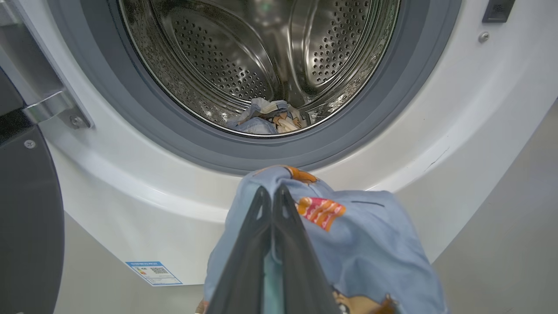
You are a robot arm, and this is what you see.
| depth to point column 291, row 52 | 0.48 metres |
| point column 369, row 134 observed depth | 0.22 metres |
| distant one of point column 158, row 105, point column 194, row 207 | Point column 194, row 207 |
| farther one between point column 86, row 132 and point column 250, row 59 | Point column 250, row 59 |
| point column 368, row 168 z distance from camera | 0.26 metres |
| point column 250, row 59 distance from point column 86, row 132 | 0.38 metres |
